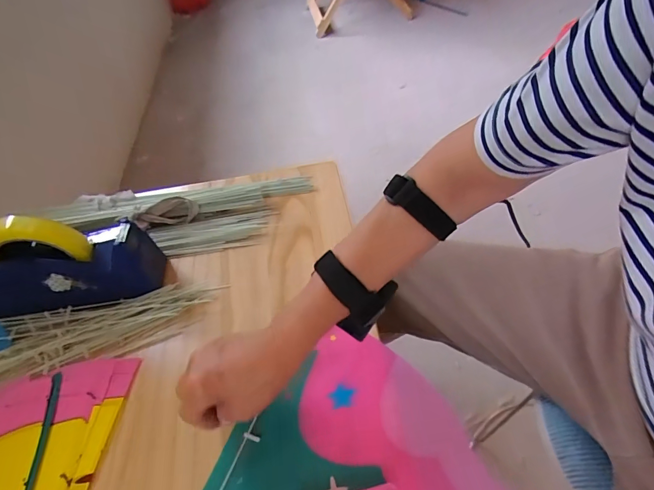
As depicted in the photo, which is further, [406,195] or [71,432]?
[71,432]

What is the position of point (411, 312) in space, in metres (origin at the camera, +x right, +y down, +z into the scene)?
(0.113, 0.091, 0.509)

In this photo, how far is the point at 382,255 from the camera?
1.101ft

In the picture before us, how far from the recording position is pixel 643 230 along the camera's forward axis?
0.239 meters

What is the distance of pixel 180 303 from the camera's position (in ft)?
1.588

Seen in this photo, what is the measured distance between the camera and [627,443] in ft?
1.104

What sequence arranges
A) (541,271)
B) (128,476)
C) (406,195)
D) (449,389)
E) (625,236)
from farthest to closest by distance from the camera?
1. (449,389)
2. (541,271)
3. (128,476)
4. (406,195)
5. (625,236)

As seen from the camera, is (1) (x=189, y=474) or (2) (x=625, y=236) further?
(1) (x=189, y=474)

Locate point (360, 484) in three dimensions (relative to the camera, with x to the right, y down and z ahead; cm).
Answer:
(3.1, 22.3, 35.2)

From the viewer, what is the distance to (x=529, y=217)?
0.496m

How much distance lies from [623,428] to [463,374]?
1.746ft

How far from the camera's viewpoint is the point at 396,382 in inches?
16.09

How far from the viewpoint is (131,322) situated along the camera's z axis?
0.468 metres

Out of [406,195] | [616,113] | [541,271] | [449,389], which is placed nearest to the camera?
[616,113]

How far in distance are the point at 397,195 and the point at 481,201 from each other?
7.2 cm

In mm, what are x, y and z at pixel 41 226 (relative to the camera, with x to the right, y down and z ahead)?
(-318, -21, 427)

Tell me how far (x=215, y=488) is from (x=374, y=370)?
0.192m

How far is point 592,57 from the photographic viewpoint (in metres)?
0.214

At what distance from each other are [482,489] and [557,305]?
22.2 centimetres

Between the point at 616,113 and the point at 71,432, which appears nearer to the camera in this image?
the point at 616,113

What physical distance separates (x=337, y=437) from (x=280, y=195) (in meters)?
0.365

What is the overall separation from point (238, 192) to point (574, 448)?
53.5 cm

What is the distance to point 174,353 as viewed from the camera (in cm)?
45.6
